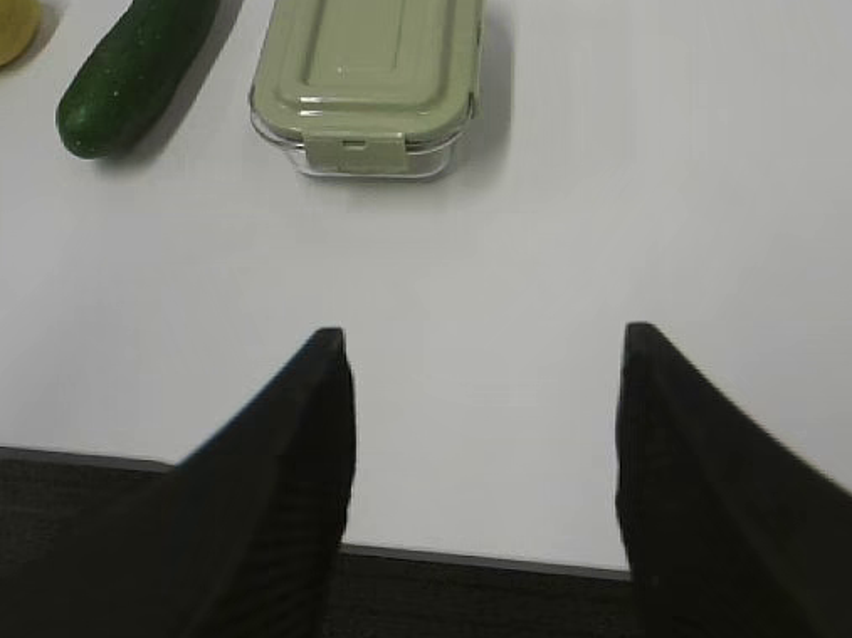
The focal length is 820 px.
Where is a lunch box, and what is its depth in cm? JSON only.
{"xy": [372, 47], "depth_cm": 39.1}
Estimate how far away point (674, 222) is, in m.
0.400
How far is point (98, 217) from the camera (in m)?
0.409
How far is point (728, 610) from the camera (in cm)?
7.1
